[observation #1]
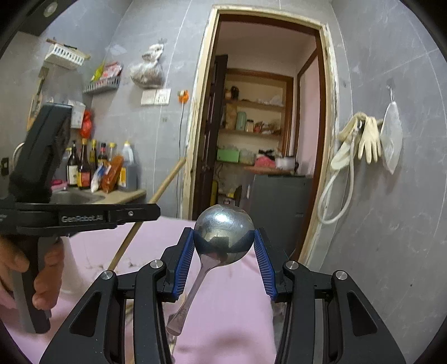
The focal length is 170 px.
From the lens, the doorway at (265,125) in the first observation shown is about 199.6 cm away.
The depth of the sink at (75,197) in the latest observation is 62.8 cm.
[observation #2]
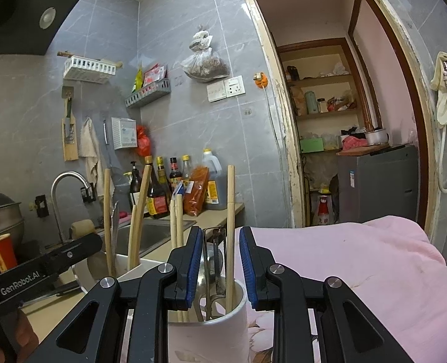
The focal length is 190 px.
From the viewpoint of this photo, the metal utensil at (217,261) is 12.3 cm away.
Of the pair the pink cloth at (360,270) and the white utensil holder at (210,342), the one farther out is the pink cloth.
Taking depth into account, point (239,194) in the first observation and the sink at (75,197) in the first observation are 146.5 cm apart.
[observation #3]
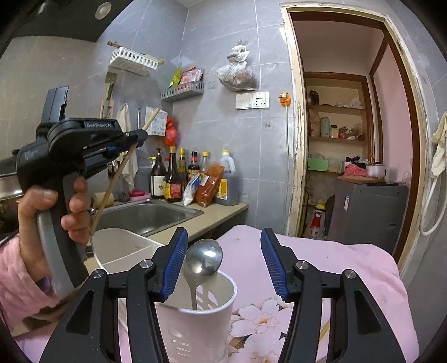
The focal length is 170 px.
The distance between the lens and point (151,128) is 82.6 cm.
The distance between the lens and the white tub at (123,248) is 19.0 cm.
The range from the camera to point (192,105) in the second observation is 85.8 cm.
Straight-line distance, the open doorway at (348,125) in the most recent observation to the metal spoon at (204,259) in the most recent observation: 219.9 cm.
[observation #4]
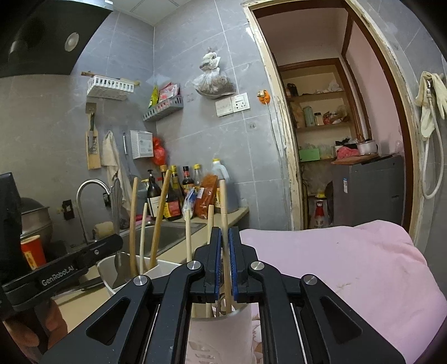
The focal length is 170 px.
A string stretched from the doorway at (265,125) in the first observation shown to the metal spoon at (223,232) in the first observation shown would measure 211.0 cm.
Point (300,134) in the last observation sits 182.5 cm from the camera.
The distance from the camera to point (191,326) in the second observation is 7.8 cm.
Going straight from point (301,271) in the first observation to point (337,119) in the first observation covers 93.8 cm.
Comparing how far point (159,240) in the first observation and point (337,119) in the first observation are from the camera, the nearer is point (159,240) in the first observation.
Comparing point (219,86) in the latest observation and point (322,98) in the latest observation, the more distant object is point (322,98) in the latest observation.
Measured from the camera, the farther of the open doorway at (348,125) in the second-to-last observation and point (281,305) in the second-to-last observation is the open doorway at (348,125) in the second-to-last observation.
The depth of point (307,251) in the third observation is 36.3 cm.
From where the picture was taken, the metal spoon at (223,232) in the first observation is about 11.3 cm away.
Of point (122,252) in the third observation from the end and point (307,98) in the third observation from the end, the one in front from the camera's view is point (122,252) in the third observation from the end.
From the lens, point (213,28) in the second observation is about 73.7 cm away.
